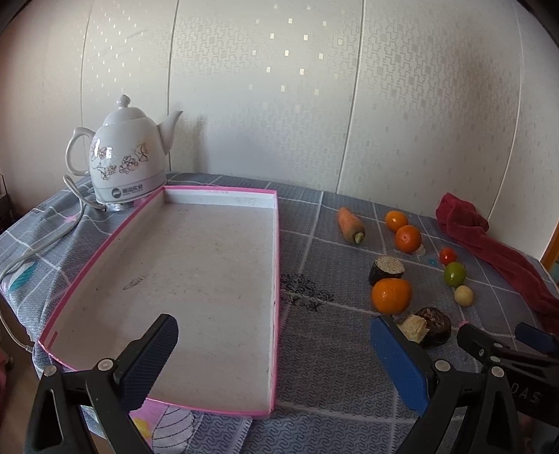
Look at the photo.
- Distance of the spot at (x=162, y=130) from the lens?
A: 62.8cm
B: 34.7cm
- B
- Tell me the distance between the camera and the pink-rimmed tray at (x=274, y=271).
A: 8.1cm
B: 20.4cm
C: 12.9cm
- B
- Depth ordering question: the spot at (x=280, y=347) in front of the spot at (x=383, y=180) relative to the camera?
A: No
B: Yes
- B
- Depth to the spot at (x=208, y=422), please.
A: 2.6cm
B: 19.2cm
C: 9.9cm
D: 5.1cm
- C
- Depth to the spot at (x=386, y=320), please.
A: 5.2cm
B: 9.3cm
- B
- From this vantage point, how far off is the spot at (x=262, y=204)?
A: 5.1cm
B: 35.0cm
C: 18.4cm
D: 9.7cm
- B
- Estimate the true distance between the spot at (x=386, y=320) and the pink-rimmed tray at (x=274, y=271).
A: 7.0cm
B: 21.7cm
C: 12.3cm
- C
